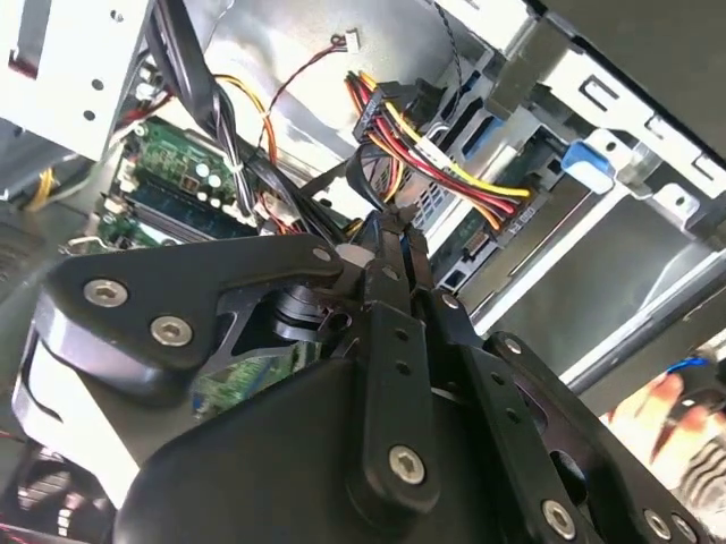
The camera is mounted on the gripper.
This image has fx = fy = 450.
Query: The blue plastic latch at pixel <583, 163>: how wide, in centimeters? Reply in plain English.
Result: The width across the blue plastic latch at pixel <583, 163> works out to 1.1 cm.
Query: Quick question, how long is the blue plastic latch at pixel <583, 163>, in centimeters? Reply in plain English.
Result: A ruler laid along the blue plastic latch at pixel <583, 163> would read about 1.8 cm.
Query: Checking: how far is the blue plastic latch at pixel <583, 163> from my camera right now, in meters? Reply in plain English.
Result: Looking through the camera, the blue plastic latch at pixel <583, 163> is about 0.141 m away.
